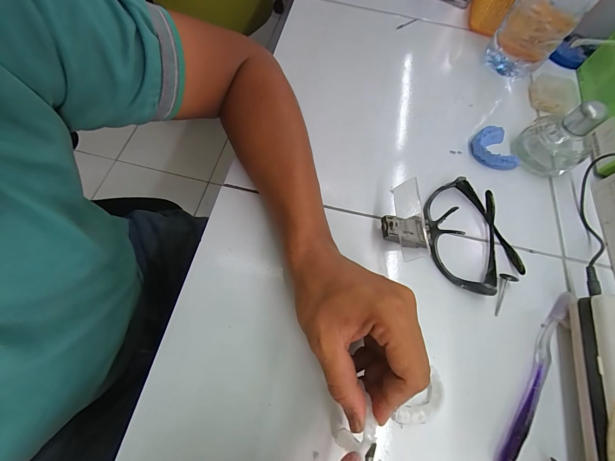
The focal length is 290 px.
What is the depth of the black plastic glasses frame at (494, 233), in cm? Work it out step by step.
Edge pixels: (445, 184), (493, 295)
Actual size: about 13.3 cm
Size in the image = sqrt((493 - 445)^2 + (295 - 184)^2) = 121 px
Distance = focal length * actual size / size in the image = 290 * 13.3 / 121 = 31.9 cm
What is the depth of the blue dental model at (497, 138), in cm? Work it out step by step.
Edge pixels: (485, 126), (507, 170)
Actual size: about 6.4 cm
Size in the image = sqrt((507 - 485)^2 + (170 - 126)^2) = 49 px
Distance = focal length * actual size / size in the image = 290 * 6.4 / 49 = 37.9 cm
